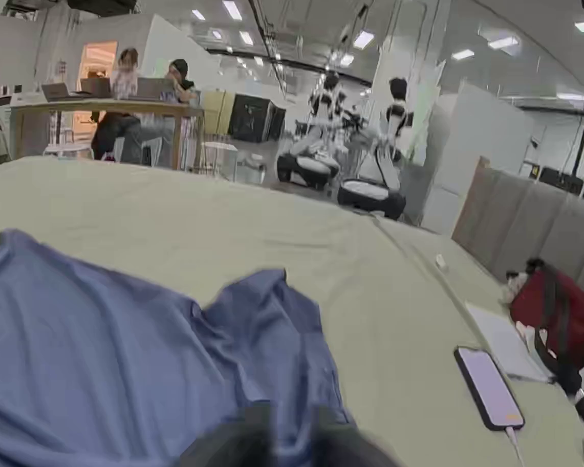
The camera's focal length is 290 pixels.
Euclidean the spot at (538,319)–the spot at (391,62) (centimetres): 598.6
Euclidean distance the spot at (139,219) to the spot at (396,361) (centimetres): 56.9
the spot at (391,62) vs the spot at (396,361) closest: spot at (396,361)
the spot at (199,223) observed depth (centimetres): 63.1
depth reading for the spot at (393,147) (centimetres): 288.3
